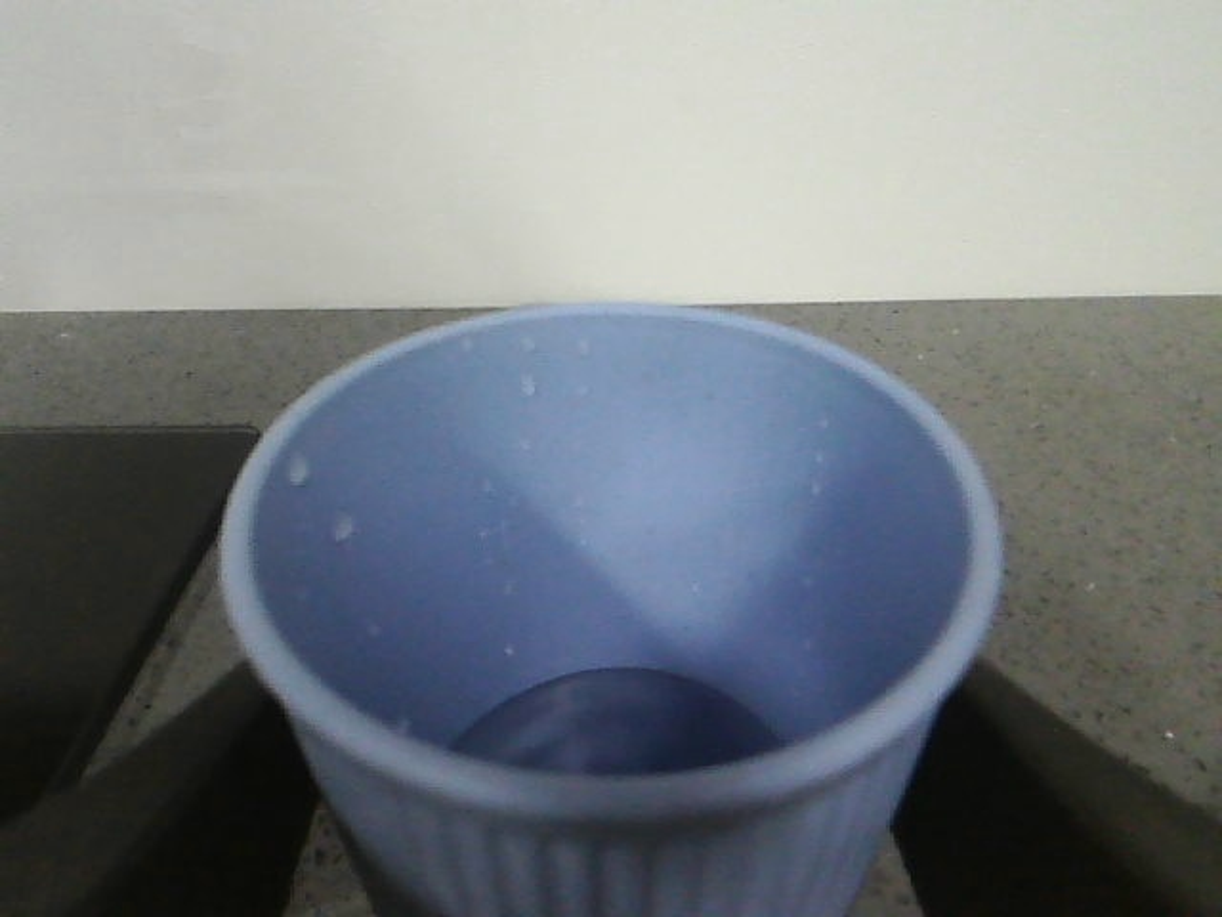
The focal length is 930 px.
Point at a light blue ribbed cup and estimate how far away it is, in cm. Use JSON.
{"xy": [613, 610], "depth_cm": 14.9}
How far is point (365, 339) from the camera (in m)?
0.369
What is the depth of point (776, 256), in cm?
39.7
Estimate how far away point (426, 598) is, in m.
0.126
